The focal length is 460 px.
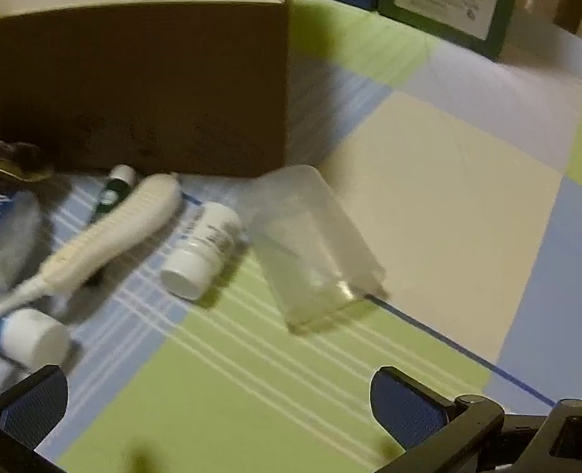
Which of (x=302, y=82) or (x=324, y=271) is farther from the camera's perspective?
(x=302, y=82)

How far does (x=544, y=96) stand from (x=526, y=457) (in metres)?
0.390

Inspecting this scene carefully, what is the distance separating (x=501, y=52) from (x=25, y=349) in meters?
0.458

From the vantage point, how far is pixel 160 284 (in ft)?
0.782

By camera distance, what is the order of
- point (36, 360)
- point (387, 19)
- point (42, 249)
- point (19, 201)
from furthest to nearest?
1. point (387, 19)
2. point (42, 249)
3. point (19, 201)
4. point (36, 360)

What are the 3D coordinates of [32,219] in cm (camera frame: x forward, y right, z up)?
(23.5, -14.5, 1.1)

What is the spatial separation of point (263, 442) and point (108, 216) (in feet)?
0.464

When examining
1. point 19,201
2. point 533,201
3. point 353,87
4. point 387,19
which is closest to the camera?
point 19,201

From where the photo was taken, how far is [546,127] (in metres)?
0.337

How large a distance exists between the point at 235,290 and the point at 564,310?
0.630ft

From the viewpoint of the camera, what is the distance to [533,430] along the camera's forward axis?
0.082 metres

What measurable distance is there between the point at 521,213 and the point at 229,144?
19.1 centimetres

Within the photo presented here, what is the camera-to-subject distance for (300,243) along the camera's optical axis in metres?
0.237

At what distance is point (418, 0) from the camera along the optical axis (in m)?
0.386

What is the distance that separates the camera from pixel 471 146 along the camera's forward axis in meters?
0.314

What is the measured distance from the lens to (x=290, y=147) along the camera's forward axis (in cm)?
30.2

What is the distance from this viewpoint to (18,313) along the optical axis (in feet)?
0.625

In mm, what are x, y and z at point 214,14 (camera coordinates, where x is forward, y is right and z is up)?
(191, -31, 100)

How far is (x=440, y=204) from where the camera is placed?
0.918 feet

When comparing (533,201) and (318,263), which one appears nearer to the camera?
(318,263)

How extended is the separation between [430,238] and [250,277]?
107mm

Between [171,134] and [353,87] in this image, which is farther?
[353,87]

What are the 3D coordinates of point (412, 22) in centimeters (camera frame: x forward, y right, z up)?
(40.7, 12.3, 20.5)
